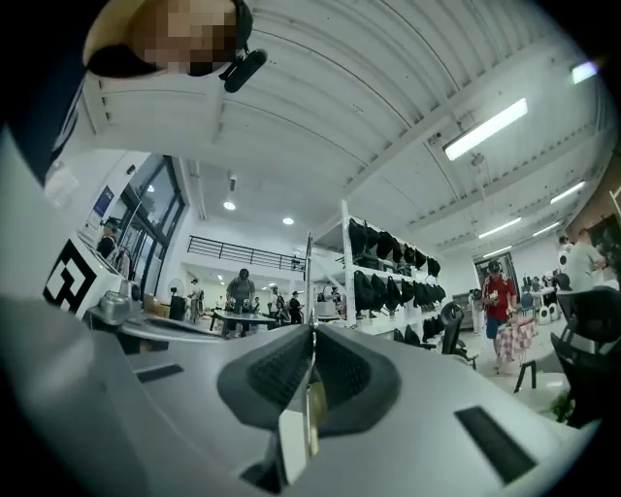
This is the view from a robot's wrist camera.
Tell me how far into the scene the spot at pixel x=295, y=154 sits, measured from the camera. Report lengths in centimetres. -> 166.2 centimetres
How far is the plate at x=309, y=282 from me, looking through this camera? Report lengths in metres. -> 1.395 metres
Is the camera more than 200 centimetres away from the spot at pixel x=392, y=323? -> no
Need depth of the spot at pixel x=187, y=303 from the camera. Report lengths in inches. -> 165.4 inches
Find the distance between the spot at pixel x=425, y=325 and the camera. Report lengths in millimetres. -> 1259 millimetres
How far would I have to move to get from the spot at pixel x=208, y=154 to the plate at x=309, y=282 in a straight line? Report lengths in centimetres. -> 189.7 centimetres
